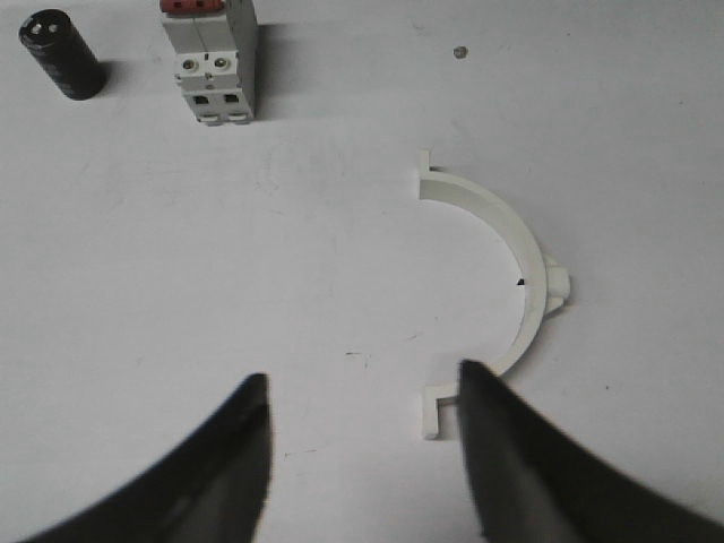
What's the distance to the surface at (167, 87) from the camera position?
The surface at (167, 87) has a depth from the camera of 36.4 cm.
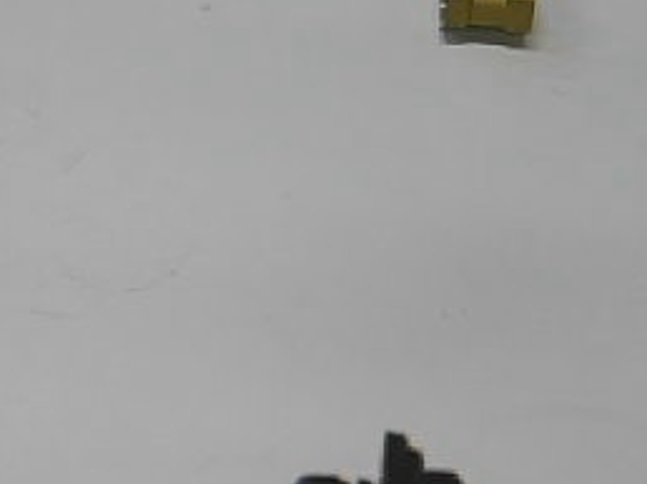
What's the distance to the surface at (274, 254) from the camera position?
The surface at (274, 254) has a depth from the camera of 40.2 cm.
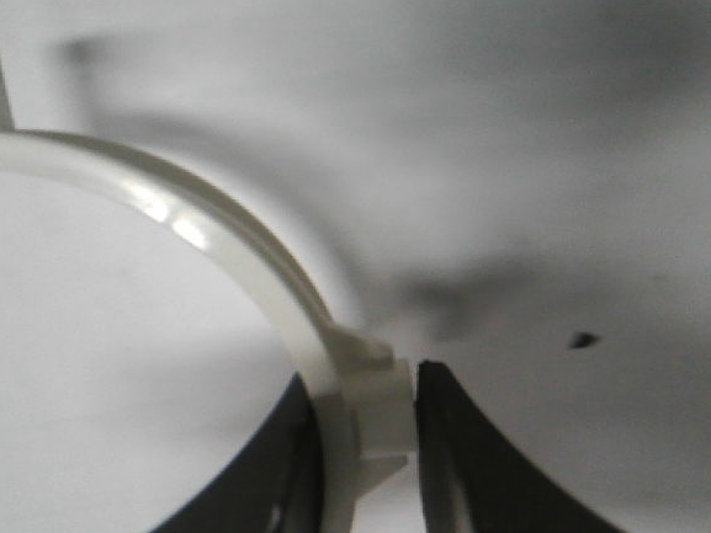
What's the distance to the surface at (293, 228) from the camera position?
The surface at (293, 228) has a depth from the camera of 13.3 cm.
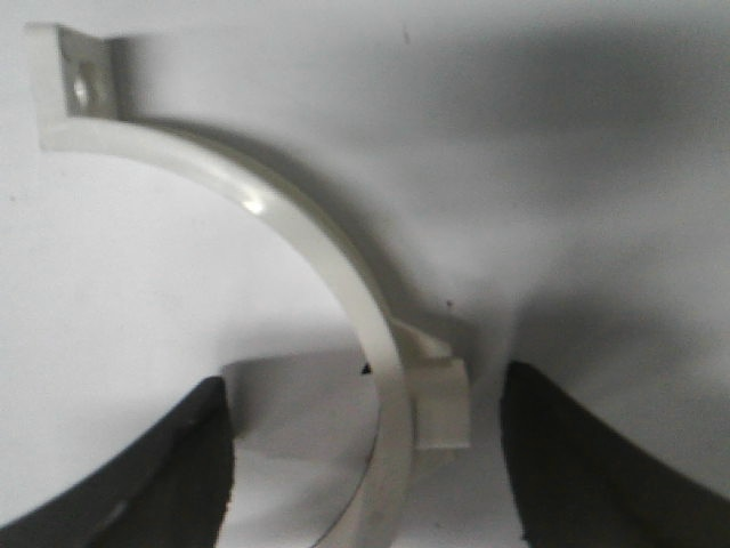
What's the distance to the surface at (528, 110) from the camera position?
The surface at (528, 110) has a depth from the camera of 11.5 cm.
